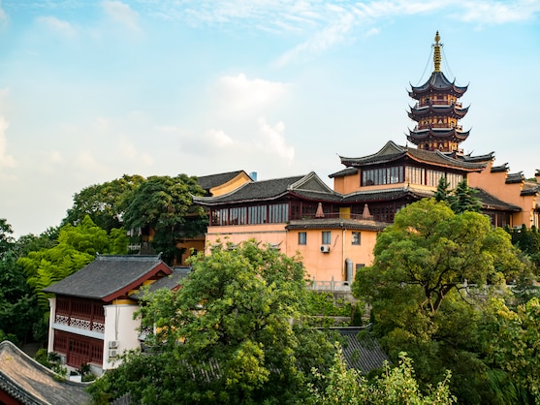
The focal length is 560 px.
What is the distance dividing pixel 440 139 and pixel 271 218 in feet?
64.5

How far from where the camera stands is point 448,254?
15.4 m

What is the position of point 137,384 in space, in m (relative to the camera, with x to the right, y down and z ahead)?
(-2.88, 3.95, 12.26)

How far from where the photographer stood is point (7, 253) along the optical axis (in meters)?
36.9

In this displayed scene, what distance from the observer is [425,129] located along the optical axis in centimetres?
4687

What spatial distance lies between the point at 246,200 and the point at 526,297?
669 inches

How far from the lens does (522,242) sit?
31434 mm

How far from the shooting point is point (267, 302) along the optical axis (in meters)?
12.0

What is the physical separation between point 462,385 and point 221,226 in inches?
934

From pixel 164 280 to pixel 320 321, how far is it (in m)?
12.2

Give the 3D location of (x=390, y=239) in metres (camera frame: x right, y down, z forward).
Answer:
(3.62, 1.12, 16.84)

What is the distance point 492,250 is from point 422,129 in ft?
108

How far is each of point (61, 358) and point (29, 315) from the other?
225 inches

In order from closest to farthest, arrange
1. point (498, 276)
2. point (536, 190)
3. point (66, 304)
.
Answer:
point (498, 276), point (66, 304), point (536, 190)

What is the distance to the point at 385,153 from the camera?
3466 cm

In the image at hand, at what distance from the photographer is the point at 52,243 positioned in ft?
128

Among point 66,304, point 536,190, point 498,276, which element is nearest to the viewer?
point 498,276

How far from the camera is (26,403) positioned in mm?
11529

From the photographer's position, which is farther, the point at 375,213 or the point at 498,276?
the point at 375,213

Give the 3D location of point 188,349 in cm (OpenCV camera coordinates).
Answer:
(-171, 309, 1187)

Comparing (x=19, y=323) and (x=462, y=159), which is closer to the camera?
(x=19, y=323)

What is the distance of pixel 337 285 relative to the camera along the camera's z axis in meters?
27.2
